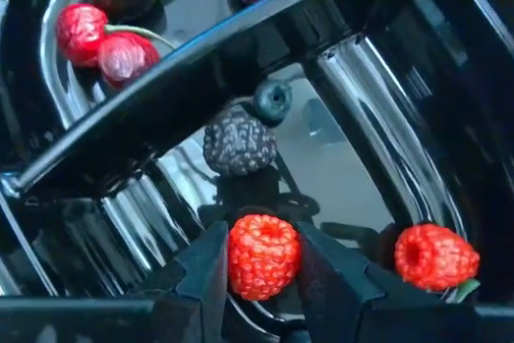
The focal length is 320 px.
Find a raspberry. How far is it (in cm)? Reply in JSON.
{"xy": [261, 257], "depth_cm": 9.6}
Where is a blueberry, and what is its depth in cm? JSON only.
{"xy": [273, 100], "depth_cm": 13.0}
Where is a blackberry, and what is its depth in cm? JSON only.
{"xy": [240, 148], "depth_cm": 12.1}
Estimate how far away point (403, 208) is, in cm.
13.9
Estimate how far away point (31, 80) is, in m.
0.122
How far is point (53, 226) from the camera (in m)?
0.101
